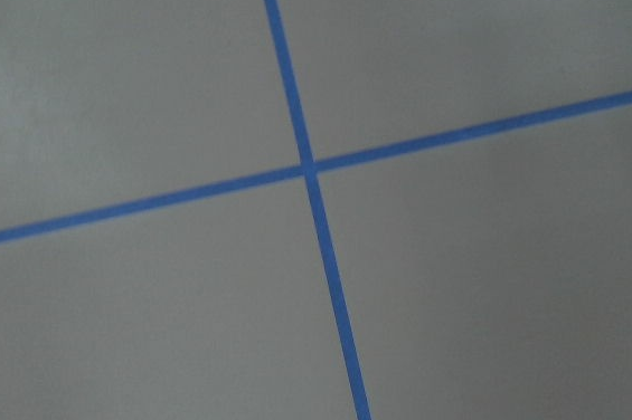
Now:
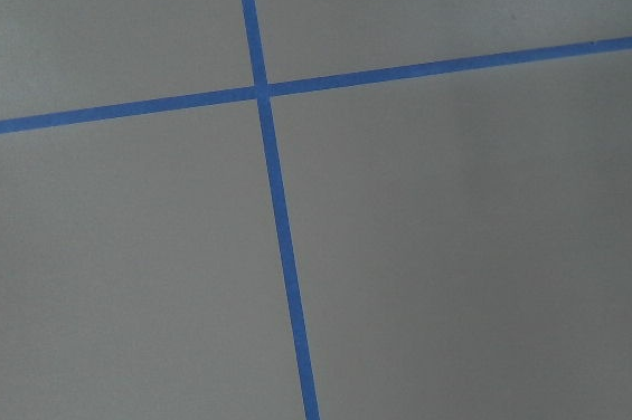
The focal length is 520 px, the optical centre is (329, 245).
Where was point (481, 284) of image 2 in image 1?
[547, 350]
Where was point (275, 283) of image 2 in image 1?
[333, 359]
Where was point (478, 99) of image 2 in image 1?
[530, 158]
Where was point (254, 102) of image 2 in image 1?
[302, 179]
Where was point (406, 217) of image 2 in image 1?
[463, 285]
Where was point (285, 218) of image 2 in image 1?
[339, 293]
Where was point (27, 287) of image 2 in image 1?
[96, 375]
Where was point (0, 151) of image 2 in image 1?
[65, 245]
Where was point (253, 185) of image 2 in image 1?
[305, 263]
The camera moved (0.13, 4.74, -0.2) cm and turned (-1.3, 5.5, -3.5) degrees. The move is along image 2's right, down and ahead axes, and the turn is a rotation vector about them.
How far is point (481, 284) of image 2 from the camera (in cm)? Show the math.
Match in image 1: (547, 350)
Lens distortion: small
With the camera's turn undone = (547, 350) rotated by (1.3, -5.5, 3.5) degrees = (484, 346)
Disparity in y = 346 - 284 = 62 px
Pixels from centre = 346 - 245 = 101 px
Depth = (focal length * move down - pixels from centre * move ahead) / disparity = (520 * 4.74 - 101 * (-0.2)) / 62 = (2464.8 - (-20.2)) / 62 = 2485 / 62 = 40.1 cm
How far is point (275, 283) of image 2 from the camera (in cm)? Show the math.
Match in image 1: (333, 359)
Lens distortion: small
With the camera's turn undone = (333, 359) rotated by (1.3, -5.5, 3.5) degrees = (276, 346)
Disparity in y = 346 - 283 = 63 px
Pixels from centre = 346 - 245 = 101 px
Depth = (focal length * move down - pixels from centre * move ahead) / disparity = (520 * 4.74 - 101 * (-0.2)) / 63 = (2464.8 - (-20.2)) / 63 = 2485 / 63 = 39.4 cm
